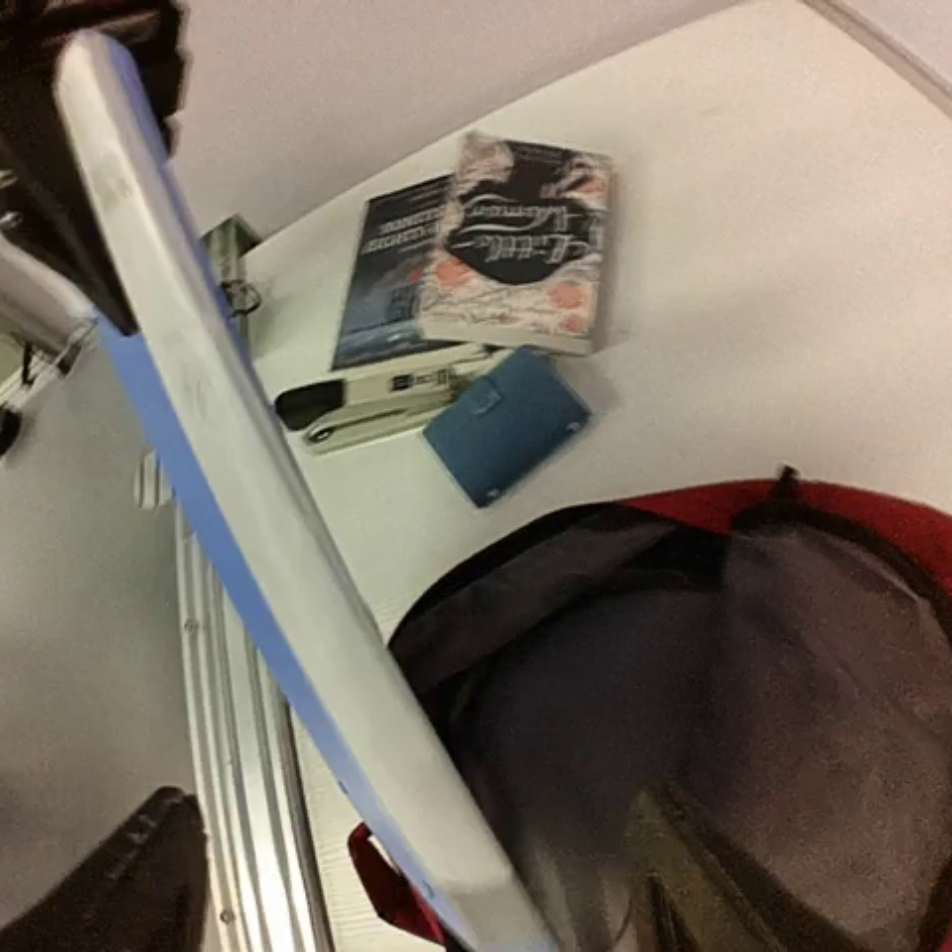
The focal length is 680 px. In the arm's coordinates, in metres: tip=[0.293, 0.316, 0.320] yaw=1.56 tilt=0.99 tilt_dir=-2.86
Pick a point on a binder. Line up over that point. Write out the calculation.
Binder: pixel (242, 498)
Going straight down, the gripper lands at: (651, 787)
Gap right in the picture ~ -0.039 m
Gap up in the picture ~ 0.059 m
Picture right, in the arm's axes = (cos(yaw), sin(yaw)) = (cos(1.56), sin(1.56)) = (0.011, 1.000)
Picture up, in the arm's axes = (-sin(yaw), cos(yaw)) = (-1.000, 0.011)
Move = gap right * picture right + gap up * picture up = -0.039 * (0.011, 1.000) + 0.059 * (-1.000, 0.011) = (-0.059, -0.038) m
Goal = tip + move = (0.293, 0.316) + (-0.059, -0.038) = (0.234, 0.278) m
Distance to move = sqrt((-0.059)**2 + (-0.038)**2) = 0.070 m
Lined up to begin with (within 0.02 m)? 0.070 >= 0.02, so no
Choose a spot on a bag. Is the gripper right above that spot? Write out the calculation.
Bag: pixel (915, 597)
Going straight down, the gripper lands at: (651, 787)
Gap right in the picture ~ 0.156 m
Gap up in the picture ~ 0.073 m
Picture right, in the arm's axes = (cos(yaw), sin(yaw)) = (cos(1.56), sin(1.56)) = (0.011, 1.000)
Picture up, in the arm's axes = (-sin(yaw), cos(yaw)) = (-1.000, 0.011)
Move = gap right * picture right + gap up * picture up = 0.156 * (0.011, 1.000) + 0.073 * (-1.000, 0.011) = (-0.071, 0.157) m
Goal = tip + move = (0.293, 0.316) + (-0.071, 0.157) = (0.222, 0.473) m
Distance to move = sqrt((-0.071)**2 + 0.157**2) = 0.172 m
Lined up (within 0.02 m)? 0.172 >= 0.02, so no
